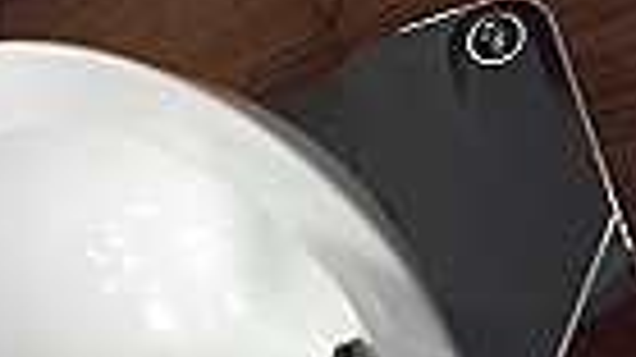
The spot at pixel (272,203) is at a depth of 11 cm.
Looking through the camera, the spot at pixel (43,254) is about 16 cm away.
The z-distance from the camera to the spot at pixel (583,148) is 37 cm.
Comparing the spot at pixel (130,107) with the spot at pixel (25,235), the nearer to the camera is the spot at pixel (130,107).
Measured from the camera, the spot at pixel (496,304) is 37 cm away.
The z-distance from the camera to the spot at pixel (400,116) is 45 cm.
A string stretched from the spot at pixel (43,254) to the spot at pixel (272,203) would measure 10 cm.
